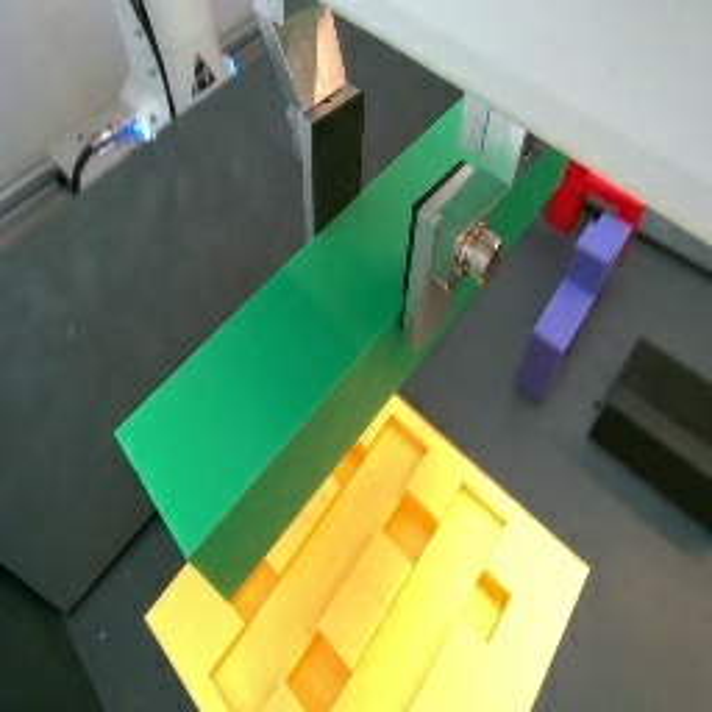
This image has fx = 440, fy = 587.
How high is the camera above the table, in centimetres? 38.0 centimetres
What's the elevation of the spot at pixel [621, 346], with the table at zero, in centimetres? 0.0 centimetres
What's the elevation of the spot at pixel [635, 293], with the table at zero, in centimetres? 0.0 centimetres
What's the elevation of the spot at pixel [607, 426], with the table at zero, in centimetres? 2.4 centimetres
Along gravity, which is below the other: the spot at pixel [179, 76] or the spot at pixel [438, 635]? The spot at pixel [438, 635]
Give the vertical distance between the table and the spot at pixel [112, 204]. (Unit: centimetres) 14.6 centimetres
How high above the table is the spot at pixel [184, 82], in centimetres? 11.7 centimetres
